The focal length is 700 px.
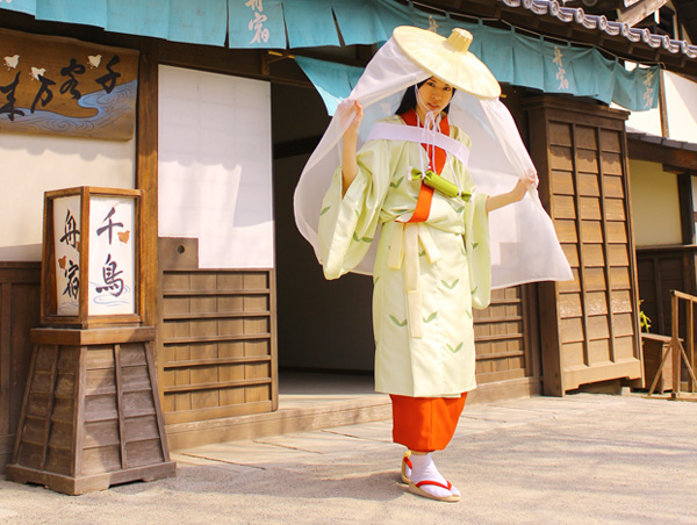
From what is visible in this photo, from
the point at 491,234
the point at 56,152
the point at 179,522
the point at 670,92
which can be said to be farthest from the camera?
the point at 670,92

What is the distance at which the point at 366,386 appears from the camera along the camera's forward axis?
751 cm

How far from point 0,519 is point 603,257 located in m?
6.41

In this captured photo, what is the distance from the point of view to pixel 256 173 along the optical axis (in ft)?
17.3

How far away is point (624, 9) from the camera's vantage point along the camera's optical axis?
33.1ft

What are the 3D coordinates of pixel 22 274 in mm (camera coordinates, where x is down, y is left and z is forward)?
(73, 1952, 4184)

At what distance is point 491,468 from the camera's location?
414 cm

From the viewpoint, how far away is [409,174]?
361 cm

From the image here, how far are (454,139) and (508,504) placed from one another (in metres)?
1.89

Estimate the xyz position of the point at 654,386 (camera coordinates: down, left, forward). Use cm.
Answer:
(141, -348, 794)

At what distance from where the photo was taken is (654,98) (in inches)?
308

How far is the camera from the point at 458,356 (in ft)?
11.5

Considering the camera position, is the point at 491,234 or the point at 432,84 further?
the point at 491,234

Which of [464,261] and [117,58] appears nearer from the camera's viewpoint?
[464,261]

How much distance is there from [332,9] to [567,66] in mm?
2856

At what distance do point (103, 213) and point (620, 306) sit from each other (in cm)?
593

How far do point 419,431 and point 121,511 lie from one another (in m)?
1.45

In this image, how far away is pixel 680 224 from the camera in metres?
10.0

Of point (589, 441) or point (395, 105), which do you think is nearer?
point (395, 105)

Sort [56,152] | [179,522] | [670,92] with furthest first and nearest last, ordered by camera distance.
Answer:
[670,92], [56,152], [179,522]

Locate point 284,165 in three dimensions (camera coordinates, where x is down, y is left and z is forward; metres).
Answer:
(-1.32, 0.88, 9.51)

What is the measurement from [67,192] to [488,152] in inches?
97.8

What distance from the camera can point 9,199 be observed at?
13.8ft
